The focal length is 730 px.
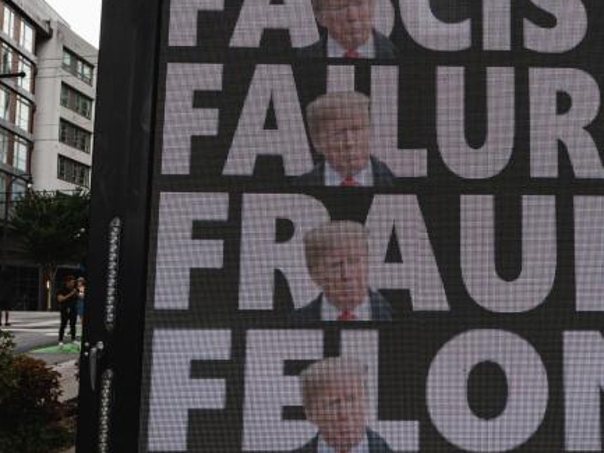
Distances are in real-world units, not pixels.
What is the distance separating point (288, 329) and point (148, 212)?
0.70 m

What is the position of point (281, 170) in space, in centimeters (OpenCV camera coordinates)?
(-7, -21, 283)

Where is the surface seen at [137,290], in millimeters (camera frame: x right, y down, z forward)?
(-601, 239, 2859)

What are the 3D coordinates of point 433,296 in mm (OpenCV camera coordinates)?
(498, 264, 2713)

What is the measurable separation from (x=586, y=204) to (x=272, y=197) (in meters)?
1.20

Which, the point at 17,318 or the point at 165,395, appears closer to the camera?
the point at 165,395

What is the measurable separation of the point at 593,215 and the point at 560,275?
265 mm

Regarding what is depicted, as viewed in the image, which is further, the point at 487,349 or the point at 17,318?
the point at 17,318

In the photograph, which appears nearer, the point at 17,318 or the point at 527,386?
the point at 527,386

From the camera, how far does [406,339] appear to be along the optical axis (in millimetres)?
2696

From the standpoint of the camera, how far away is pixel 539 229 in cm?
268

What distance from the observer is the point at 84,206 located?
175 feet

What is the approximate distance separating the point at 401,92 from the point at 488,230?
64cm

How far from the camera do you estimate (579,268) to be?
2651 millimetres

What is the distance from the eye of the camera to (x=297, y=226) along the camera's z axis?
2805 millimetres

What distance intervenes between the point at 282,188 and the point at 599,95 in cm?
129

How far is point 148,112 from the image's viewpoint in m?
2.92

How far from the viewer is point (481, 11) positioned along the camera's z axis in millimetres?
2803

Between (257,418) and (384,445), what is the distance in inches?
18.7

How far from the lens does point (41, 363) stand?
812 cm

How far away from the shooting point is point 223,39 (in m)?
2.93
